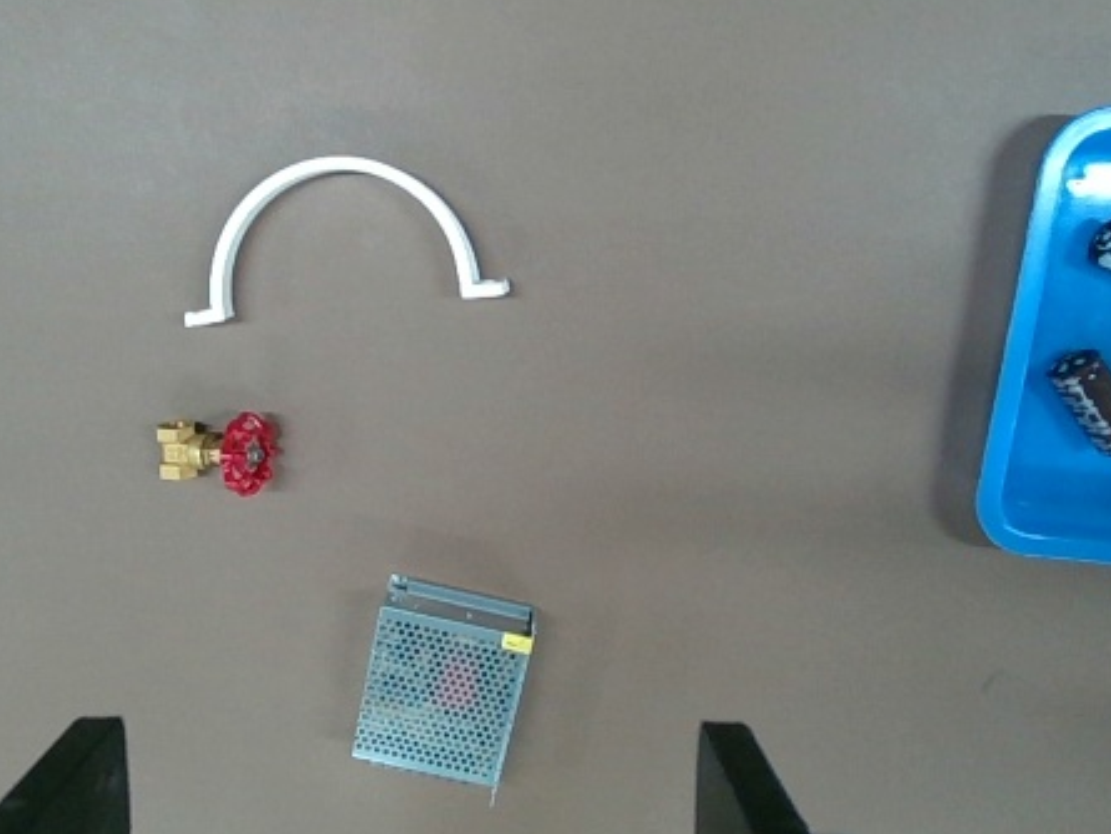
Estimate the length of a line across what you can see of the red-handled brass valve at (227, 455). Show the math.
Actual size ≈ 7.5 cm
Opposite edges: (159, 460), (279, 452)
Size in the image = √((279 − 159)² + (460 − 452)²) = 120 px
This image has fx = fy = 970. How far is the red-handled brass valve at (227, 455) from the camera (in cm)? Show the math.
Depth = focal length × actual size / size in the image = 970 × 7.5 / 120 = 60.6 cm
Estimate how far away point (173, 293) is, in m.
0.616
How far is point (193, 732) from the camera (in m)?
0.678
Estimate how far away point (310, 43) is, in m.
0.581
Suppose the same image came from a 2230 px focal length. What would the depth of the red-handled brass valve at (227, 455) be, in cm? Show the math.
Depth = focal length × actual size / size in the image = 2230 × 7.5 / 120 = 139.4 cm
